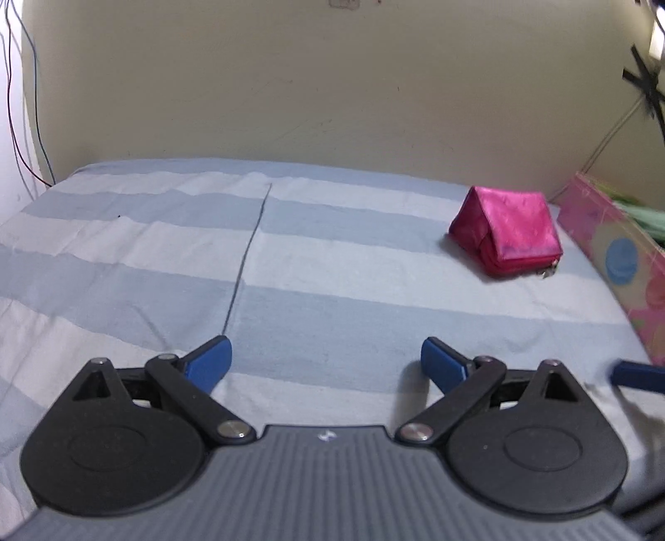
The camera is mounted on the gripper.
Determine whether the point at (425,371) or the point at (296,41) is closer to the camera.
That would be the point at (425,371).

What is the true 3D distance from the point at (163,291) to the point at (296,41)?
That's roughly 28.1 cm.

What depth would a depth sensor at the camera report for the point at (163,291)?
About 15.4 cm.

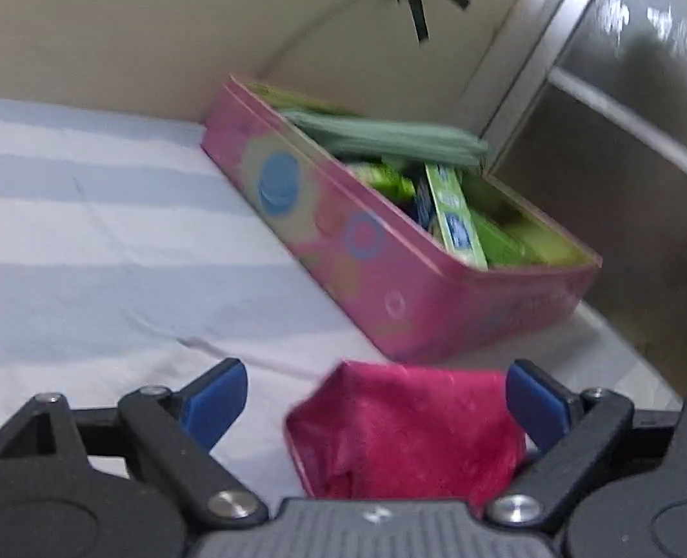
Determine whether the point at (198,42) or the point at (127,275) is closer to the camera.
That would be the point at (127,275).

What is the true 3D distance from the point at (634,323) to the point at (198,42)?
That's roughly 62.6 cm.

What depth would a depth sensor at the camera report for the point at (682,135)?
About 49.9 cm.

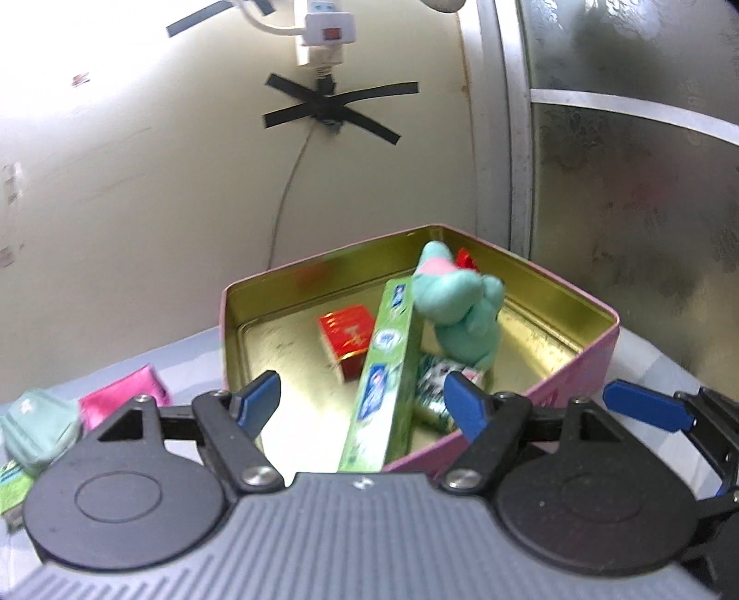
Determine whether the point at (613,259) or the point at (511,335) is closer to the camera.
That would be the point at (511,335).

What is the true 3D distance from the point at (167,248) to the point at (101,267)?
That's roughly 10.3 cm.

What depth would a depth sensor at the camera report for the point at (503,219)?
About 52.6 cm.

